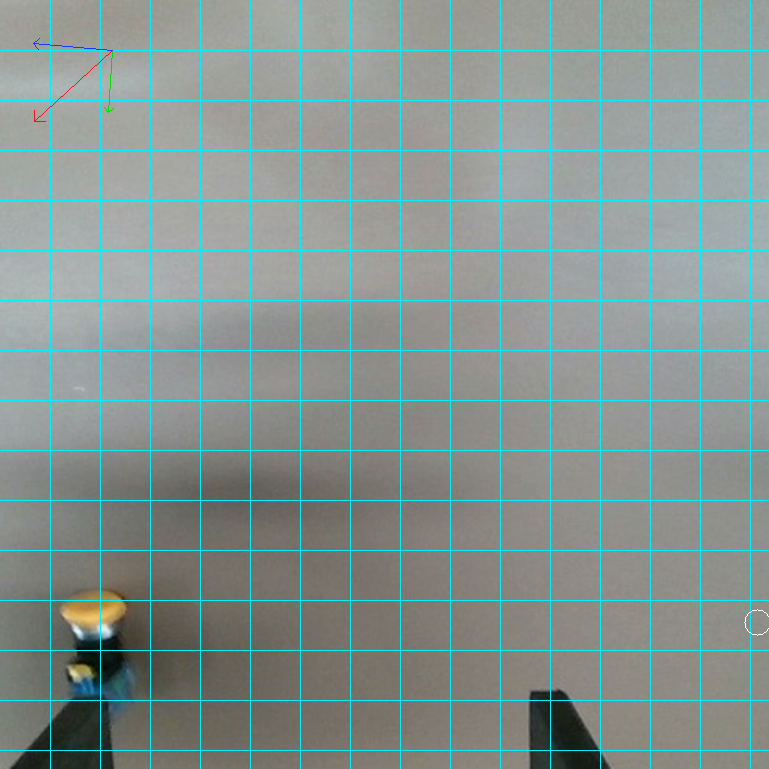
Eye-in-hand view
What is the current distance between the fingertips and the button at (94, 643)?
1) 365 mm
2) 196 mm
1) 365 mm
